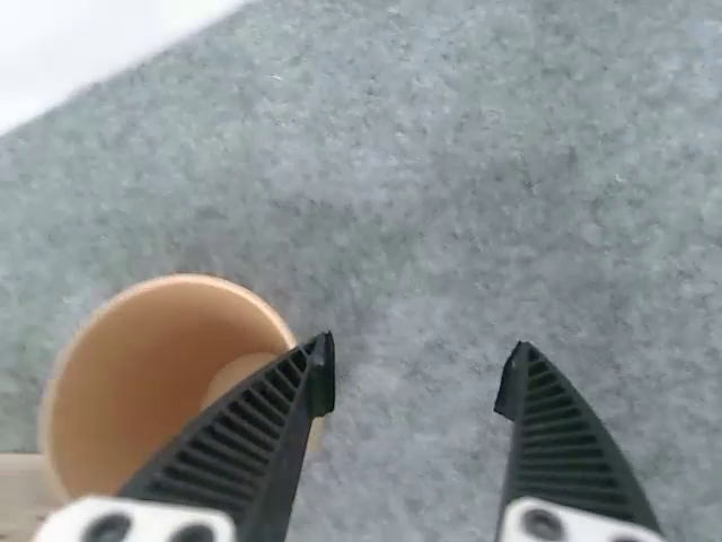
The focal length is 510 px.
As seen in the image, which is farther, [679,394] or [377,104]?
[377,104]

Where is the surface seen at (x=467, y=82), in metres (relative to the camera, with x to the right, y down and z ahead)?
(0.044, -0.087, 0.236)

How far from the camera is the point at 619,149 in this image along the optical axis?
0.216 meters

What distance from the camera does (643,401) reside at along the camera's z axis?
195mm

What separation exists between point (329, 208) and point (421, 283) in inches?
2.22

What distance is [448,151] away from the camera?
231 millimetres

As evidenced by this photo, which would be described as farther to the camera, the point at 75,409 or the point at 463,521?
the point at 463,521

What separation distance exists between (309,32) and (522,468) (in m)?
0.237

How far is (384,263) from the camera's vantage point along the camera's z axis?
0.744 feet

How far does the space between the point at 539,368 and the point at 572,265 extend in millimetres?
105

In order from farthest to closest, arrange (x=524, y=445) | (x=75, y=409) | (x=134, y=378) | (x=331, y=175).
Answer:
(x=331, y=175) > (x=134, y=378) > (x=75, y=409) > (x=524, y=445)

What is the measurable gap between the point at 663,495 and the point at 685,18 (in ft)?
0.651

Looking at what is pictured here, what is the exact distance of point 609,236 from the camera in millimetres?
210

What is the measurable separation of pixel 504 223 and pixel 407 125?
6.5 cm

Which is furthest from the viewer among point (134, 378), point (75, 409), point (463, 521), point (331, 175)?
point (331, 175)

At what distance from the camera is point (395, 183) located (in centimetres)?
23.3

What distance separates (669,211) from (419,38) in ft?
0.450

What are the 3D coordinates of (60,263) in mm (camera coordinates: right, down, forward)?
(-159, -4, 261)

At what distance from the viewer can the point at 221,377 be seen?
21.1 centimetres

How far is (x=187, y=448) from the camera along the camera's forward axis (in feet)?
0.289

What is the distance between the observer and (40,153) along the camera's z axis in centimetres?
27.8

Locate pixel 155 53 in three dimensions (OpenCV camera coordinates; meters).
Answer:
(-0.117, -0.118, 0.276)

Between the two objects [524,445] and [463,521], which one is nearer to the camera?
[524,445]
